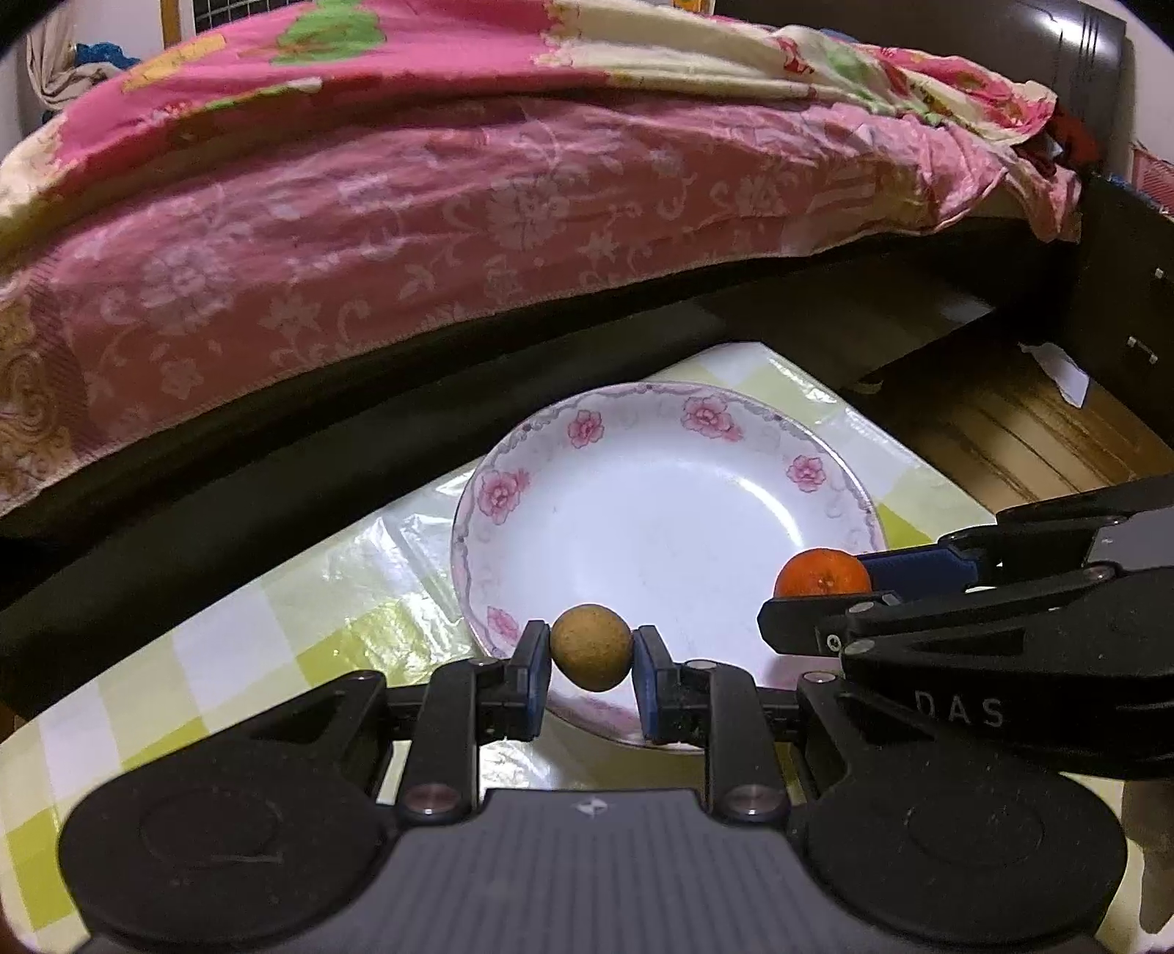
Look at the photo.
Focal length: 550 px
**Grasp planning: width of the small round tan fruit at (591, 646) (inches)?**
0.9 inches.

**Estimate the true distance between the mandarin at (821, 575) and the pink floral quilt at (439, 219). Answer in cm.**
21.9 centimetres.

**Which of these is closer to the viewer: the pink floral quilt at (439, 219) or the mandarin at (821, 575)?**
The mandarin.

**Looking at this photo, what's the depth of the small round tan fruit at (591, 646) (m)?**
0.139 metres.

